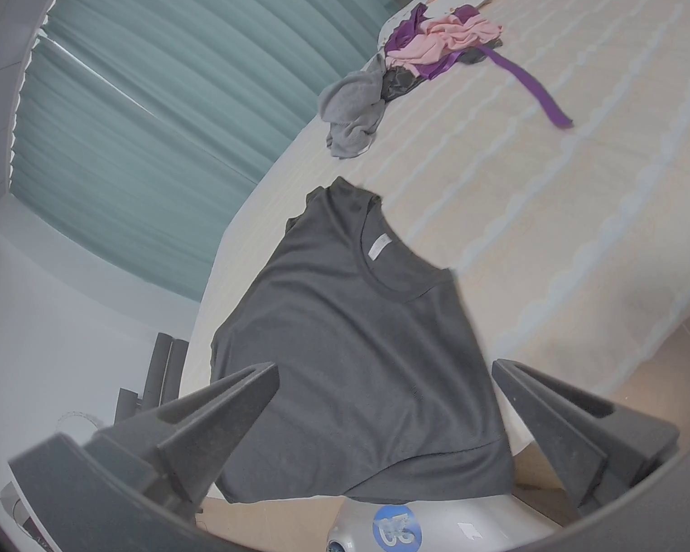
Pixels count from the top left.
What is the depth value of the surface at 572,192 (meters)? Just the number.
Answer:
0.124
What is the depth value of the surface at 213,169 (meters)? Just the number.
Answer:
1.555
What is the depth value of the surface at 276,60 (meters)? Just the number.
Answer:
1.103
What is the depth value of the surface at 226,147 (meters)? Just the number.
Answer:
1.457
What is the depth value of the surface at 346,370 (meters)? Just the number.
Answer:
0.235
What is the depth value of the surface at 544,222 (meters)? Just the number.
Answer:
0.139
